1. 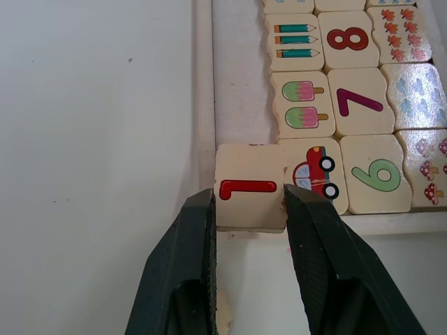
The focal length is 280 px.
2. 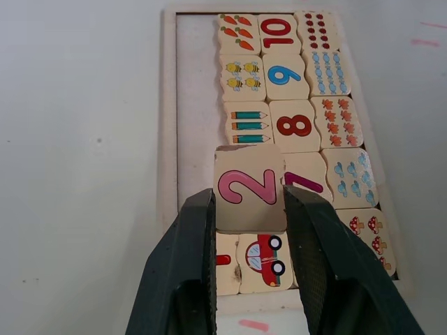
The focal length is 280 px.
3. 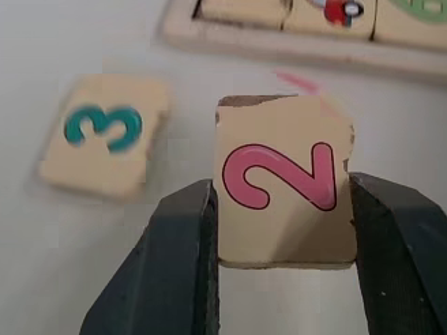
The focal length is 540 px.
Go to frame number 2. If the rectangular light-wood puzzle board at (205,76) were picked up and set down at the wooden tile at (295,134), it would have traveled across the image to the right.
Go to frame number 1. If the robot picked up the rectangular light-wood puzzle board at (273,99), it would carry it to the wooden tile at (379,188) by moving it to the right in the frame.
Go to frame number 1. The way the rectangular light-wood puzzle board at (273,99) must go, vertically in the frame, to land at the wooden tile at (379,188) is down.
